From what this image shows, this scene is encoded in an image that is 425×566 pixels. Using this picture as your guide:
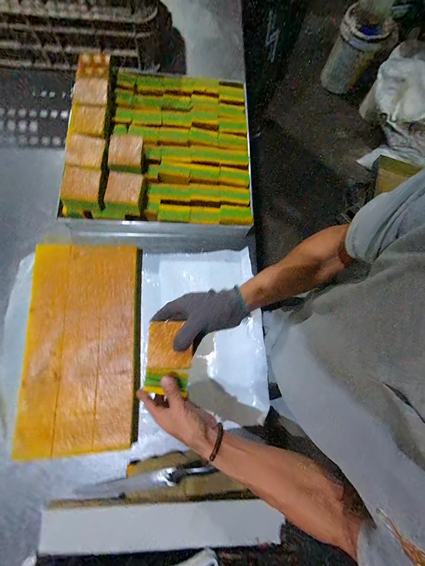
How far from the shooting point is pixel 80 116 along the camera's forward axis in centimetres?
53.6

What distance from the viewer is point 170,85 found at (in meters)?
0.63

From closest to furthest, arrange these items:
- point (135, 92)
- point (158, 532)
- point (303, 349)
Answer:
point (303, 349), point (158, 532), point (135, 92)

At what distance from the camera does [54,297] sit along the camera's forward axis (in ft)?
1.70

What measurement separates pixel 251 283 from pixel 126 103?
0.57 meters

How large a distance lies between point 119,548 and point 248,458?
12.63 inches

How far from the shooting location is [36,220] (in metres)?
0.63

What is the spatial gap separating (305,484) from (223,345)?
0.28 meters

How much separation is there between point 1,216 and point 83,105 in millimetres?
337

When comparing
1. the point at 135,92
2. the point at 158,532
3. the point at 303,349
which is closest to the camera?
the point at 303,349

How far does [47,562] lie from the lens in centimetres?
40.9

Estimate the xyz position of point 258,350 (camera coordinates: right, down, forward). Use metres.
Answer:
(0.108, 0.157, 0.554)

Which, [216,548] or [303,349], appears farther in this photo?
[216,548]

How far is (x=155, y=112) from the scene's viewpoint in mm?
600

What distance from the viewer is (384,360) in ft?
0.69

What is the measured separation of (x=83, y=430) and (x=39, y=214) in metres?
0.54

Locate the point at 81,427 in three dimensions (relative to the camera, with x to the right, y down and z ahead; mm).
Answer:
(-254, 281, 463)

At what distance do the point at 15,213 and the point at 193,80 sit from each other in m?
0.58

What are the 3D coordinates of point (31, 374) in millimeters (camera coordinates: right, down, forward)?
(-367, 185, 484)

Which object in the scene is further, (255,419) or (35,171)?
(35,171)

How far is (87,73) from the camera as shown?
1.850 ft

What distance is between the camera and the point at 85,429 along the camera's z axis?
18.26 inches

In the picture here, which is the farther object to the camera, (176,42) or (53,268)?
(176,42)
